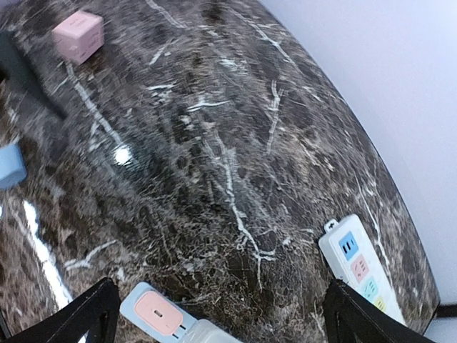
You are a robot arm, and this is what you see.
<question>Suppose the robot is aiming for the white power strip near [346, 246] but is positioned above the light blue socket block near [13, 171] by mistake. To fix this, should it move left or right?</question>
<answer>Right</answer>
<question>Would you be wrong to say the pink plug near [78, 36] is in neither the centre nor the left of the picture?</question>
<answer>Yes</answer>
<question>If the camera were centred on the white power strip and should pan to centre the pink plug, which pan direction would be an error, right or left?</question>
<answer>Right</answer>
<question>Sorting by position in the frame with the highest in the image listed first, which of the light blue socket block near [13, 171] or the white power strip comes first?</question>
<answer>The light blue socket block</answer>
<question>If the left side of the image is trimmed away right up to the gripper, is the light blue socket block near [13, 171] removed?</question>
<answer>Yes</answer>
